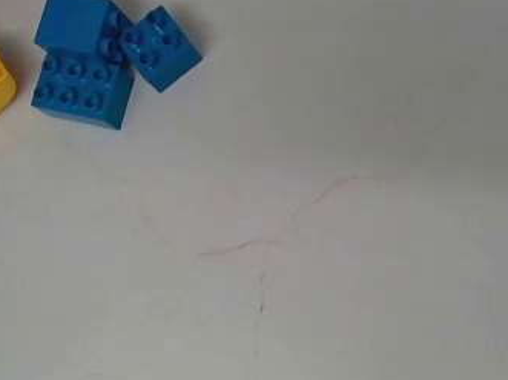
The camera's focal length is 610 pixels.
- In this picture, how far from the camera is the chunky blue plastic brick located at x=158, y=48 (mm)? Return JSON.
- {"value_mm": 324}
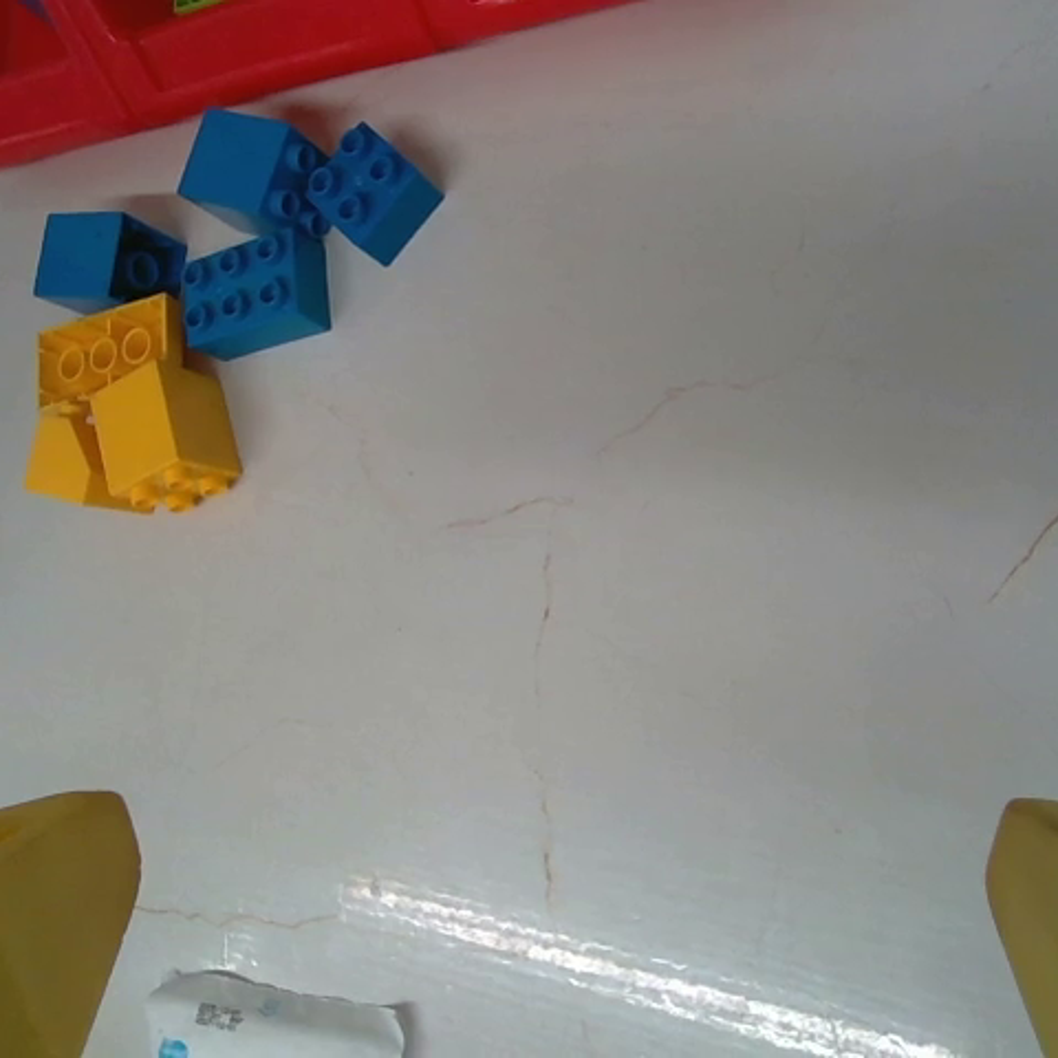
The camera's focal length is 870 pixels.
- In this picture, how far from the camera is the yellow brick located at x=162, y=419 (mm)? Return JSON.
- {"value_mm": 288}
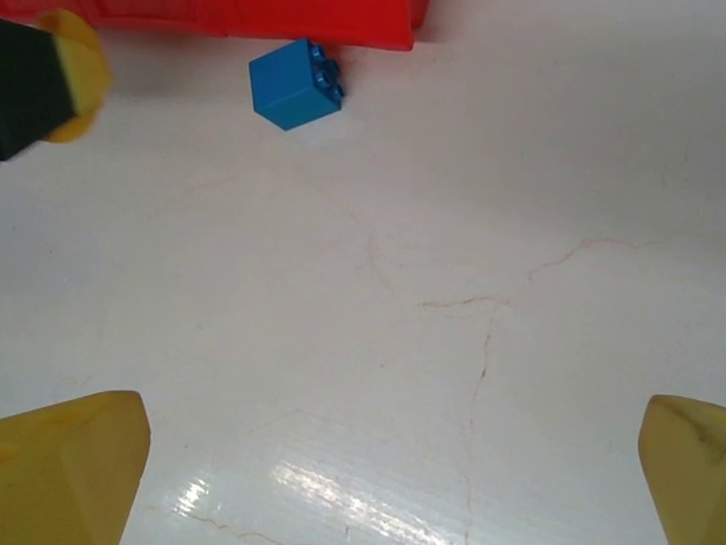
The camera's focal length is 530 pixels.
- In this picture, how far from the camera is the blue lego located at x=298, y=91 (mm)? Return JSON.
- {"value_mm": 281}
